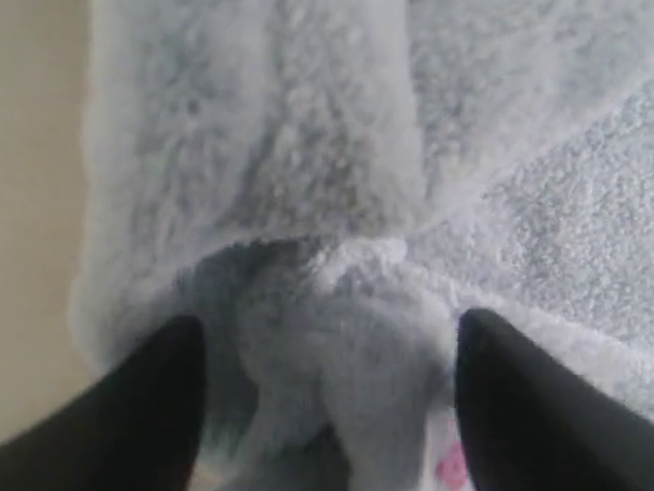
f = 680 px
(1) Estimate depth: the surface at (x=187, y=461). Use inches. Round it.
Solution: Around 4 in.
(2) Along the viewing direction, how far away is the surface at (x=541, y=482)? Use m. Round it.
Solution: Around 0.08 m.
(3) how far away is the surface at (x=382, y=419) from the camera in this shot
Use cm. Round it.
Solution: Around 13 cm.
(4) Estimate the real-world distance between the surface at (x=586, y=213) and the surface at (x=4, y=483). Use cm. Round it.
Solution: Around 15 cm.
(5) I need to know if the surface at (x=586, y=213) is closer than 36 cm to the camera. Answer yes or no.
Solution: Yes.
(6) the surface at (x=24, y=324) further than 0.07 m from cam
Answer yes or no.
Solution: Yes.
